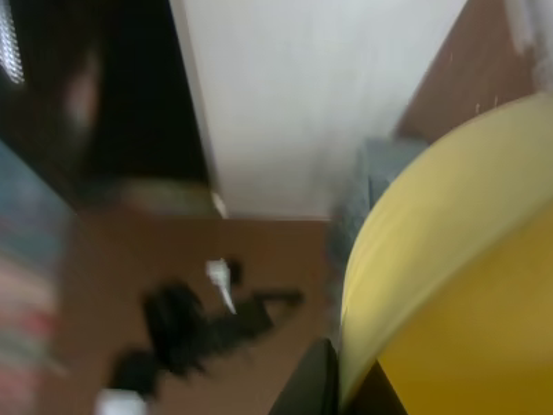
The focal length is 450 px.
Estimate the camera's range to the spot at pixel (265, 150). 95.6 centimeters
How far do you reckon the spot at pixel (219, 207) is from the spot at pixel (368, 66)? 69.2 centimeters
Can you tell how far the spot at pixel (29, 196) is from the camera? 124.9 centimeters
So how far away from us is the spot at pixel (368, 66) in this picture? 67.9 centimeters
